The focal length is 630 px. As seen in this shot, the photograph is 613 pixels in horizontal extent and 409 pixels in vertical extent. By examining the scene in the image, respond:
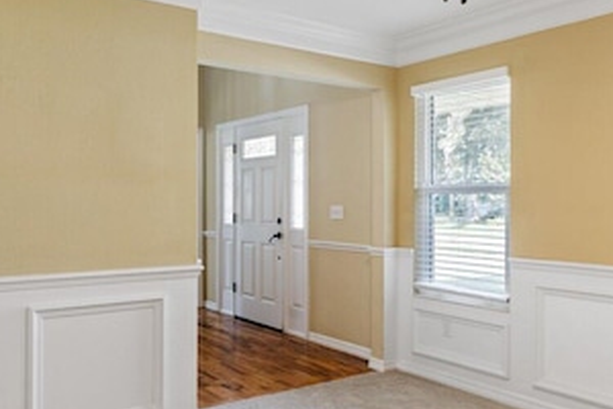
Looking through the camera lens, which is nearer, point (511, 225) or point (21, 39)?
point (21, 39)

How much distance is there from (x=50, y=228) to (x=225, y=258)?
3.96 m

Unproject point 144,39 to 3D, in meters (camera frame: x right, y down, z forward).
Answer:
(-0.84, -0.84, 3.22)

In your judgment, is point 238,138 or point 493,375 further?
point 238,138

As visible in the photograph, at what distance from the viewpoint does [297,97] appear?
18.5 feet

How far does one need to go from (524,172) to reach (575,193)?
0.36 m

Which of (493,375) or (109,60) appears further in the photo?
(493,375)

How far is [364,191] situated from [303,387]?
157 cm

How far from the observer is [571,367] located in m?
3.65

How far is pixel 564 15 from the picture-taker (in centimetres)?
365

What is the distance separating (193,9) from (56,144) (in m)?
1.04

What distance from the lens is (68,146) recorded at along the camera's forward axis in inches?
118

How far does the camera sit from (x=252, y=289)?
6.38 meters

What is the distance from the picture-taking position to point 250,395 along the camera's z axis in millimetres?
4083

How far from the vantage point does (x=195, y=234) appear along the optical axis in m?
3.42

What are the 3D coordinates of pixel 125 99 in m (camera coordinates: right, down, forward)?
(-0.91, -0.53, 3.16)

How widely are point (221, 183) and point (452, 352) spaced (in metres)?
3.43

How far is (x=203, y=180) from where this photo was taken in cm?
730

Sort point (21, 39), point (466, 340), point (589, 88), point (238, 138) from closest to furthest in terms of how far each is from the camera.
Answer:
point (21, 39) → point (589, 88) → point (466, 340) → point (238, 138)

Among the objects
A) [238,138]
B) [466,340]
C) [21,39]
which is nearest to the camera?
[21,39]

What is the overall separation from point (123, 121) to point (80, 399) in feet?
4.48

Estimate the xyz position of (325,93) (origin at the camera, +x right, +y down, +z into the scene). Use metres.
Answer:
(0.16, -0.93, 5.29)

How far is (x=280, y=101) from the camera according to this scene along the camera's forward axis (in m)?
5.87
